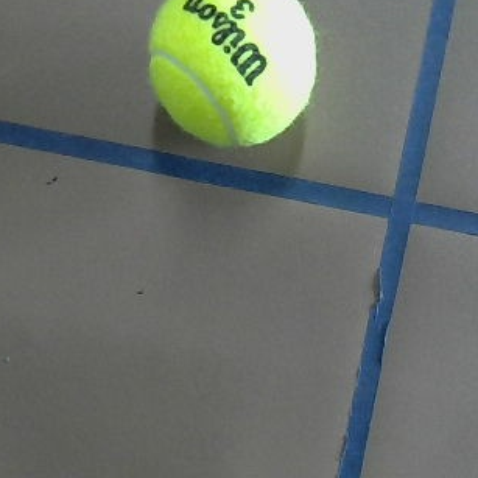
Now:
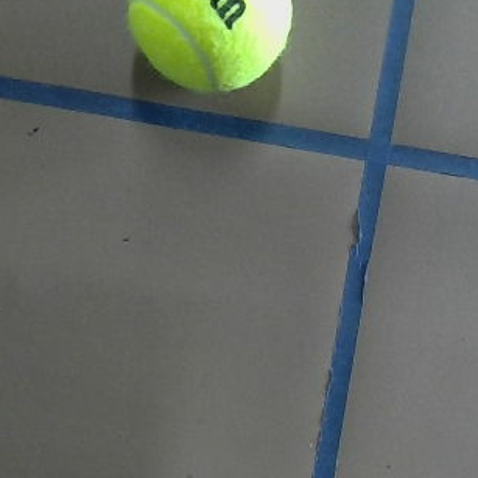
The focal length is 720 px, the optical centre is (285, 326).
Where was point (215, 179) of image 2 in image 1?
[233, 234]
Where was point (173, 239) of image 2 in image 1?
[188, 293]
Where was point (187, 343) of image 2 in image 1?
[198, 401]
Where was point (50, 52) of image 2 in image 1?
[72, 102]
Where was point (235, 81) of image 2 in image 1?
[256, 137]
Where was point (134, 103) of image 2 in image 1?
[154, 155]
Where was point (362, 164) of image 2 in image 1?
[385, 222]
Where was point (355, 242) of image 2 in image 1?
[376, 301]
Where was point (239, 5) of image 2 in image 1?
[259, 62]
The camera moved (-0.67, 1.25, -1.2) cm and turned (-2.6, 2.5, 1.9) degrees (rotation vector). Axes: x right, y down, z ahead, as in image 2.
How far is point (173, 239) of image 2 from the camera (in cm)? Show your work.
In image 1: (188, 293)
Lens distortion: small
With the camera's turn undone = (188, 293) rotated by (2.6, -2.5, -1.9) degrees = (154, 264)
Shift in y = 264 - 239 = 25 px
Pixels from centre = 264 - 326 = -62 px
Depth = (focal length × move down - pixels from centre × move ahead) / shift = (720 × 1.25 - (-62) × (-1.2)) / 25 = (900 - 74.4) / 25 = 825.6 / 25 = 33.0 cm
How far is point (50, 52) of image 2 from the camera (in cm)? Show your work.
In image 1: (72, 102)
Lens distortion: small
With the camera's turn undone = (72, 102) rotated by (2.6, -2.5, -1.9) degrees = (26, 70)
Shift in x = 26 - 50 = -24 px
Pixels from centre = 26 - 285 = -259 px
Depth = (focal length × move right - pixels from centre × move ahead) / shift = (720 × (-0.67) - (-259) × (-1.2)) / (-24) = (-482.4 - 310.8) / (-24) = -793.2 / (-24) = 33.1 cm
